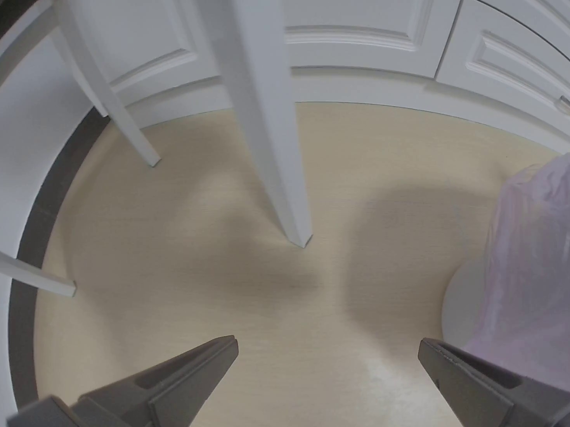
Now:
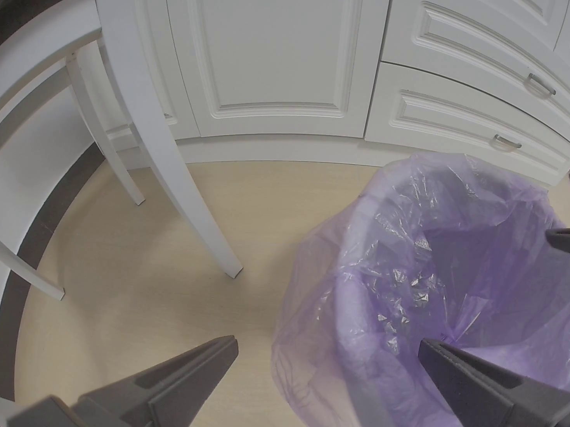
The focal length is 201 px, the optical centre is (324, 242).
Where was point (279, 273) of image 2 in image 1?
[361, 239]
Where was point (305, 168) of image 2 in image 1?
[363, 110]
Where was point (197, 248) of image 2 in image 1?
[243, 212]
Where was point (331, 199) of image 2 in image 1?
[402, 147]
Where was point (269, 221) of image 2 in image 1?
[333, 172]
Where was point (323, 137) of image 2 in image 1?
[386, 73]
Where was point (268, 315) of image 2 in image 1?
[355, 293]
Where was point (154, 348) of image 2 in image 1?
hidden
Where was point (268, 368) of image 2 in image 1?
[362, 359]
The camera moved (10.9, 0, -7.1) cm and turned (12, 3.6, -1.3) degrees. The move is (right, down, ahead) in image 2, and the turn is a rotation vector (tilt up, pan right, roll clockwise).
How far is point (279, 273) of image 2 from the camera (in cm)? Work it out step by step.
In image 1: (361, 239)
Lens distortion: small
Corrected for the turn = (361, 239) rotated by (-12, -3.6, 1.3) degrees = (348, 282)
Parallax in x = 348 - 279 = 69 px
Pixels from centre = 348 - 324 = 24 px
Depth = (focal length * move right - pixels from centre * move ahead) / parallax = (201 * 10.9 - 24 * (-7.1)) / 69 = (2190.9 - (-170.4)) / 69 = 2361.3 / 69 = 34.2 cm
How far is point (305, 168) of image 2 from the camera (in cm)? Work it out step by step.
In image 1: (363, 110)
Lens distortion: too large to triangulate
Estimated depth ~ 49.9 cm
